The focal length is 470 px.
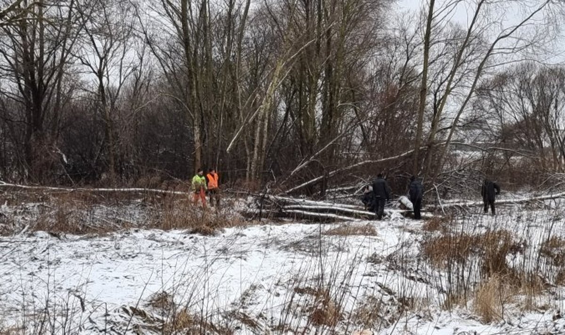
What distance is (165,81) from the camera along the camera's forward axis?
35.1m

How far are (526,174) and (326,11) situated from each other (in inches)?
407

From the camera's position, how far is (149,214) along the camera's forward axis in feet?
38.1

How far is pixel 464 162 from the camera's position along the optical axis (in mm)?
18844

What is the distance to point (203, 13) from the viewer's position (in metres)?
17.4

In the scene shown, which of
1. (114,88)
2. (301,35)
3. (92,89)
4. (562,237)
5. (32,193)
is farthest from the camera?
(114,88)

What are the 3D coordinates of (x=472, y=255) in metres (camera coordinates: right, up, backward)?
(2.93, -1.35, -7.27)

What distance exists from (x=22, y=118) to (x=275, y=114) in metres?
15.6

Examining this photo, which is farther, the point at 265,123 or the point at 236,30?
the point at 236,30

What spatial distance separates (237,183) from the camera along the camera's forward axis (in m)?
14.9

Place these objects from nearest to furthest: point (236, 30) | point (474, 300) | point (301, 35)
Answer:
point (474, 300)
point (301, 35)
point (236, 30)

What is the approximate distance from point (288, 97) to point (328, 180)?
10.4 m

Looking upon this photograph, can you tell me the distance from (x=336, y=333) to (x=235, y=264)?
2622mm

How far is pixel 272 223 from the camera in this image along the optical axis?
1215 centimetres

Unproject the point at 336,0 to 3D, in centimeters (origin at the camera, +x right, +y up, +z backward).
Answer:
(215, 660, -1861)

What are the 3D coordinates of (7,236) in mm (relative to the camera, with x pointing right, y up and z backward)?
(-5181, -1303, -8875)

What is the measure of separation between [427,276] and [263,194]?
7.02 metres

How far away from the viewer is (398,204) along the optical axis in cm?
1605

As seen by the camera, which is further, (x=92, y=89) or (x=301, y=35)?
(x=92, y=89)

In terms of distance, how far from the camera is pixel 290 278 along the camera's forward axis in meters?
6.13

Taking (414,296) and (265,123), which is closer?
(414,296)

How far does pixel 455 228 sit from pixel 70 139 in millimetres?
28627

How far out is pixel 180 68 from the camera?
81.6 feet
